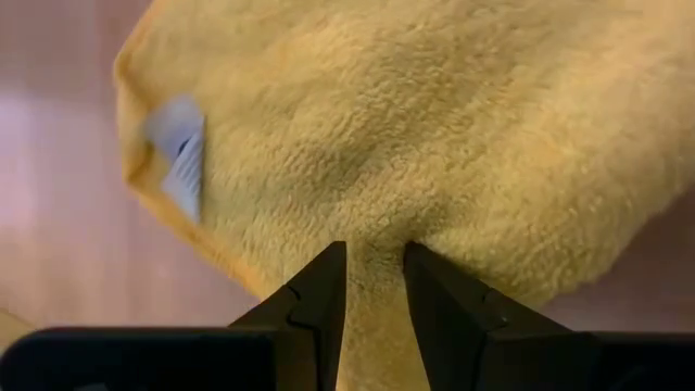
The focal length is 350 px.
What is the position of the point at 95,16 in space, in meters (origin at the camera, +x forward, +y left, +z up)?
(0.123, 0.090, 0.064)

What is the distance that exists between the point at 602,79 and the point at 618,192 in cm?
2.7

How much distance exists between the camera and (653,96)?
78 millimetres

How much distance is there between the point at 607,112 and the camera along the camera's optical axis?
0.270ft

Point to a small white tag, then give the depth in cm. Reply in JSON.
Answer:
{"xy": [178, 163], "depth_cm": 12.6}

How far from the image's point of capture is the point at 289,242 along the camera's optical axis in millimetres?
116

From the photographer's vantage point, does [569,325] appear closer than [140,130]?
Yes

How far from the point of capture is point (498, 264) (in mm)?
95

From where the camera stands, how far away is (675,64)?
0.075m

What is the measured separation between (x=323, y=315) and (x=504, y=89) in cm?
7.4

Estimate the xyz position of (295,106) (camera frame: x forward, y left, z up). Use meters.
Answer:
(0.109, 0.017, 0.029)

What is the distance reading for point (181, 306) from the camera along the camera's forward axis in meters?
0.136

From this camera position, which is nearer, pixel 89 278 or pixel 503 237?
pixel 503 237

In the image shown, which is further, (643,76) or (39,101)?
(39,101)

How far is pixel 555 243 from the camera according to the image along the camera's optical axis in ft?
0.296

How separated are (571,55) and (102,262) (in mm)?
180

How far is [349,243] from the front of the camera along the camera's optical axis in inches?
4.29

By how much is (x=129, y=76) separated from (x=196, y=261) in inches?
2.80
